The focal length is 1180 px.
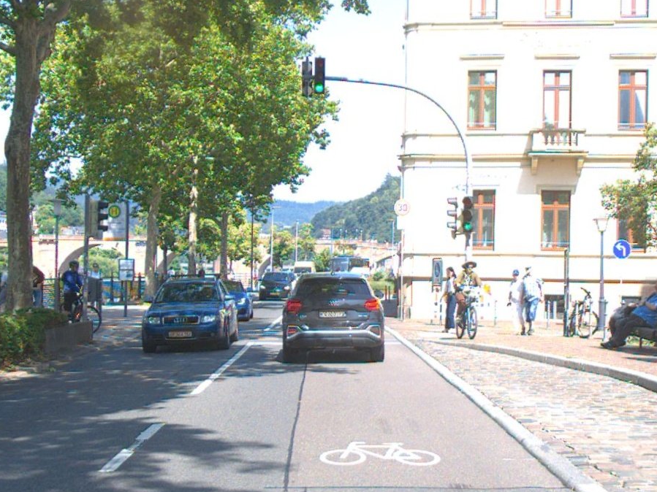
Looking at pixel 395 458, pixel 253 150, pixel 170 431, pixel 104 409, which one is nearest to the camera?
pixel 395 458

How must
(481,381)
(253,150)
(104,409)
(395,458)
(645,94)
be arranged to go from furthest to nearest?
(253,150)
(645,94)
(481,381)
(104,409)
(395,458)

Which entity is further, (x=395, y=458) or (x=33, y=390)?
(x=33, y=390)

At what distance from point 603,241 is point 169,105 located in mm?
16968

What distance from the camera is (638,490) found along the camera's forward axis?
8.01 meters

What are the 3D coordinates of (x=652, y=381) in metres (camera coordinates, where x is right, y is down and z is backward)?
(4.19, 1.67, -15.17)

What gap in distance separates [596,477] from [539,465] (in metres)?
0.73

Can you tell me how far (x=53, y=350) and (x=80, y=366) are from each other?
236 centimetres

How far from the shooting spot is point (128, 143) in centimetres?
4481

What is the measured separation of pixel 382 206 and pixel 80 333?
18.9 meters

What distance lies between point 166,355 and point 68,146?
27369mm

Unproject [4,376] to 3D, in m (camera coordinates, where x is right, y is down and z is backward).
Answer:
(-5.12, 1.97, -18.74)

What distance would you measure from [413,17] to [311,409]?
31862 millimetres

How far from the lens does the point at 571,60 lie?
4239 centimetres

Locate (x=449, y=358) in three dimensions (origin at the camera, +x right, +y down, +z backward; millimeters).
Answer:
(2080, 1846, -20178)

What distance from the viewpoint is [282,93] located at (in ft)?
154

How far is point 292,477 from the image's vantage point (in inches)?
347

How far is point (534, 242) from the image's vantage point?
139 feet

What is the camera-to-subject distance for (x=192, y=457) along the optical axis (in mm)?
9935

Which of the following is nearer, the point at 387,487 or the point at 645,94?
the point at 387,487

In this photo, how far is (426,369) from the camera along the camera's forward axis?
18.5 m

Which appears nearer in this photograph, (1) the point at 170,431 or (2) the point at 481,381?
(1) the point at 170,431

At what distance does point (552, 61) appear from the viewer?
139 feet
